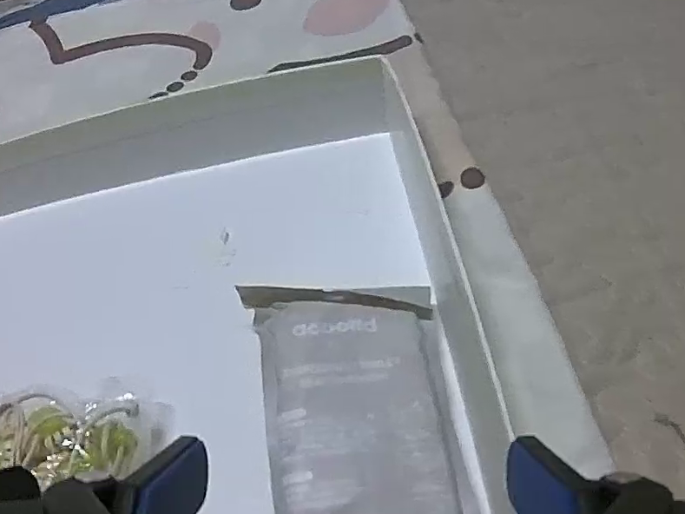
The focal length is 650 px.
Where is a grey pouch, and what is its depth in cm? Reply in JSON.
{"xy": [375, 513], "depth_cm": 20.9}
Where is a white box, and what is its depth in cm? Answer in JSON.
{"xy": [81, 254], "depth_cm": 32.2}
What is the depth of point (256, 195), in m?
0.33
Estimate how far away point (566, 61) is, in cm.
40.0
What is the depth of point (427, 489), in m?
0.21
